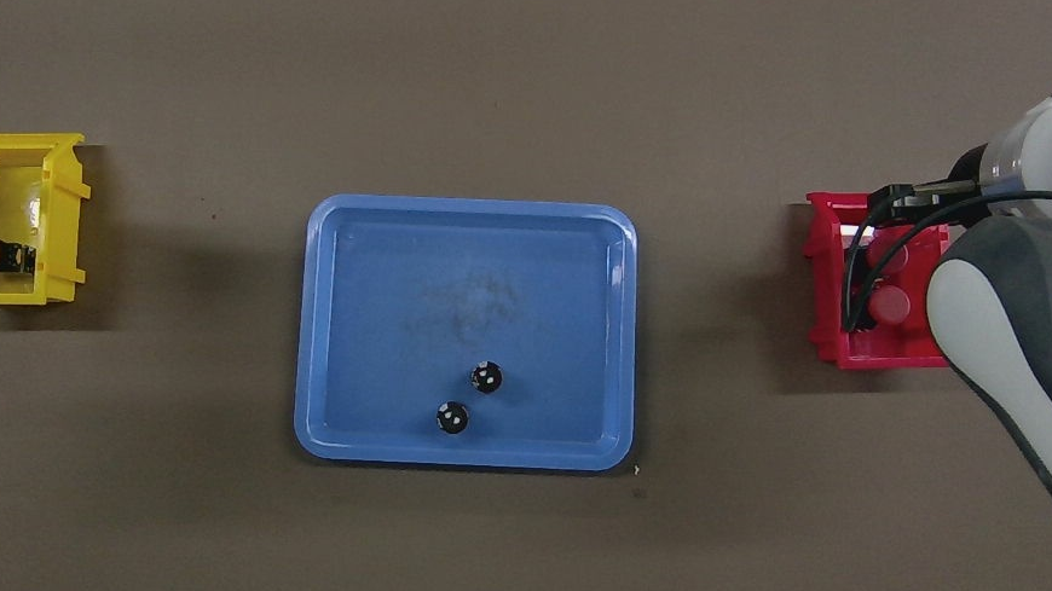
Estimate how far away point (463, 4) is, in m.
0.890
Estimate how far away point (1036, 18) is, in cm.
88.6
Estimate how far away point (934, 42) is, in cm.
88.5
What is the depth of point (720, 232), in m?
0.866
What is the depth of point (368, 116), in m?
0.879
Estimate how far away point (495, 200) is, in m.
0.855
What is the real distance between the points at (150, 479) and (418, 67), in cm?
50.9
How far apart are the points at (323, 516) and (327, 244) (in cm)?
27.5
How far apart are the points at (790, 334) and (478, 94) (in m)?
0.409
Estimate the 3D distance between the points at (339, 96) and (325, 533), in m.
0.454
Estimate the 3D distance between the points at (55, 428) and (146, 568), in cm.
17.0
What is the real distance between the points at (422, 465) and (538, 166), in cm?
33.3
